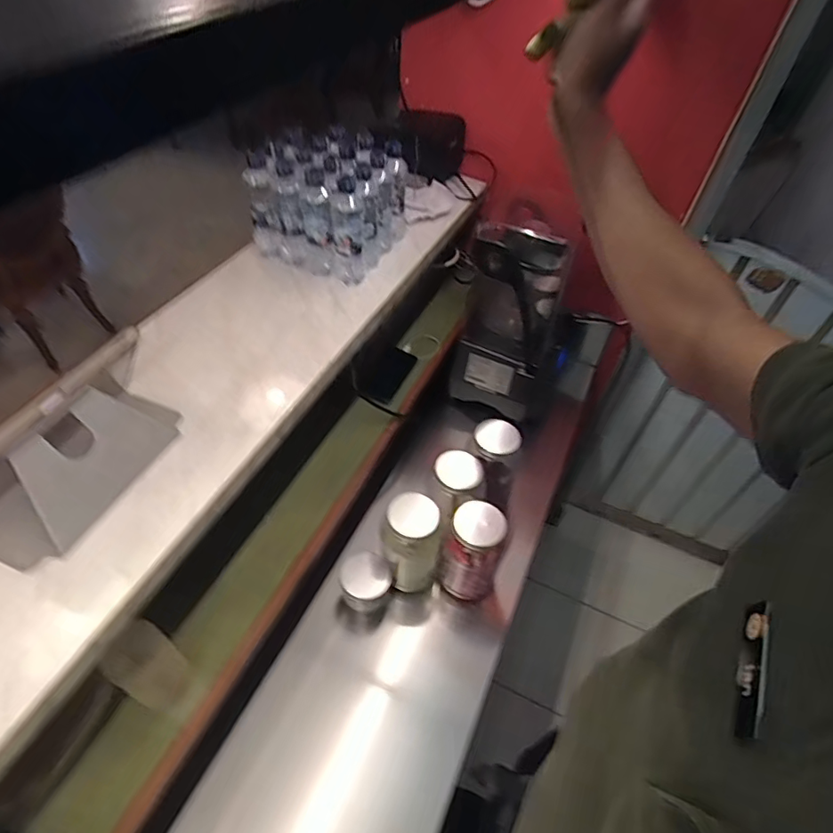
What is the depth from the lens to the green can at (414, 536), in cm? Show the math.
Edge pixels: (410, 491), (410, 594)
Real size parallel to the image plane ≈ 19.2 cm
Size in pixels = 594 - 491 = 103 px
Focal length ≈ 510 px
Distance from the camera = focal length * real size / size in pixels = 510 * 19.2 / 103 = 95.1 cm
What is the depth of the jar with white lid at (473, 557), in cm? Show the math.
Edge pixels: (486, 502), (458, 600)
Real size parallel to the image plane ≈ 18.7 cm
Size in pixels = sqrt((486 - 458)^2 + (600 - 502)^2) = 102 px
Distance from the camera = focal length * real size / size in pixels = 510 * 18.7 / 102 = 93.5 cm
